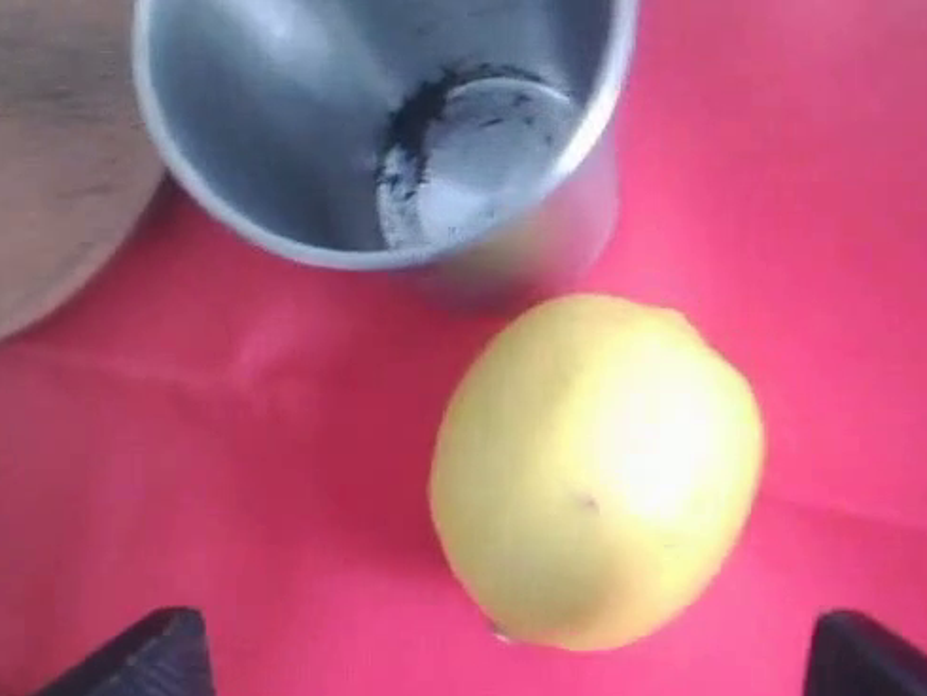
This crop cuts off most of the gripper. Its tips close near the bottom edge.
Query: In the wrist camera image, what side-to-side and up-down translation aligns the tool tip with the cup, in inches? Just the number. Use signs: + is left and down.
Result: (1.0, -2.5)
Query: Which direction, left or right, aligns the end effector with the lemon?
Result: right
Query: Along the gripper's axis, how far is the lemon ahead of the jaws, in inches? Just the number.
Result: 1.3
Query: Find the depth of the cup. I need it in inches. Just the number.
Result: 8.5
